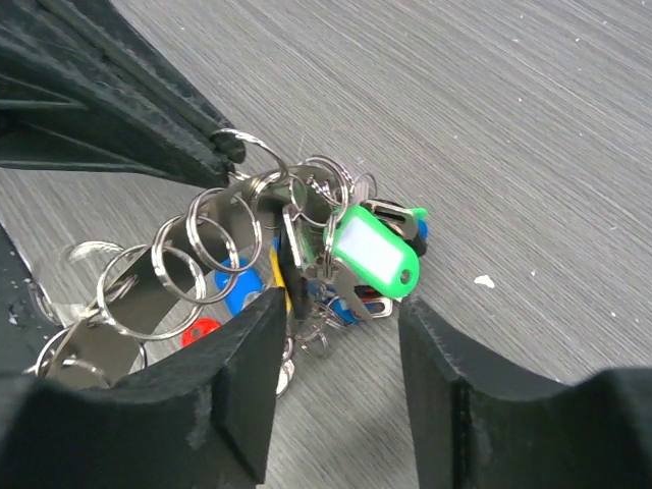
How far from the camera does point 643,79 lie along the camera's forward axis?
11.10 inches

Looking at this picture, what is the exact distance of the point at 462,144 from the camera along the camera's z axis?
0.28 meters

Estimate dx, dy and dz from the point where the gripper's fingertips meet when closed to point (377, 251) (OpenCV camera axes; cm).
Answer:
(1.4, -1.8, 0.8)

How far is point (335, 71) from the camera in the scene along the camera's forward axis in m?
0.31

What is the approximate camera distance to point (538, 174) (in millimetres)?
261

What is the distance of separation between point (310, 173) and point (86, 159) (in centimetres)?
6.7

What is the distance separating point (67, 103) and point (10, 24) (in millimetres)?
19

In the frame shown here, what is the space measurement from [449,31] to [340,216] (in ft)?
0.77

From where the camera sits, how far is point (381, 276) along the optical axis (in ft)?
0.52

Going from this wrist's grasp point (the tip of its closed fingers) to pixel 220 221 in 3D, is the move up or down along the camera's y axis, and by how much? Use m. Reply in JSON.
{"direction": "up", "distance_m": 0.026}

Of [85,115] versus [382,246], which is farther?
[382,246]

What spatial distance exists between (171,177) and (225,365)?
2.53 inches

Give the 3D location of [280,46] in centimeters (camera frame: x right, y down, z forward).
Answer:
(-3.3, -14.5, 32.5)

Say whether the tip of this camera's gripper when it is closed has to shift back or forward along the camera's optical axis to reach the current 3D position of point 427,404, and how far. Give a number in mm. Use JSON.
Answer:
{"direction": "back", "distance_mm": 52}

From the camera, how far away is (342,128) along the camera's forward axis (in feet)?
0.95

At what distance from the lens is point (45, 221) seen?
283mm

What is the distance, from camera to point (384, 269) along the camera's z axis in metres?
0.16

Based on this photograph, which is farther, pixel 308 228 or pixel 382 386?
pixel 382 386

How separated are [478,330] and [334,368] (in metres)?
0.08

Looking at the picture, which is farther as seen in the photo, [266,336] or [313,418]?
[313,418]

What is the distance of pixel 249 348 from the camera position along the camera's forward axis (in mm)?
101

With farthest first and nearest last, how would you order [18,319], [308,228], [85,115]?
[18,319], [308,228], [85,115]

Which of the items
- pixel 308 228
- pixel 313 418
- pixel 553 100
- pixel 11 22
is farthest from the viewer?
pixel 553 100

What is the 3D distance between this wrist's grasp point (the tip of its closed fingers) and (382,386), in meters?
0.09

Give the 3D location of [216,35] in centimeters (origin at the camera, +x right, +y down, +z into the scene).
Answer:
(-8.2, -15.8, 33.7)

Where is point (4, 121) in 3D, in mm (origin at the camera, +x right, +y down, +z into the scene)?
(-93, -36, 133)

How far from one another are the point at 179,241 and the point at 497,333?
17.5cm
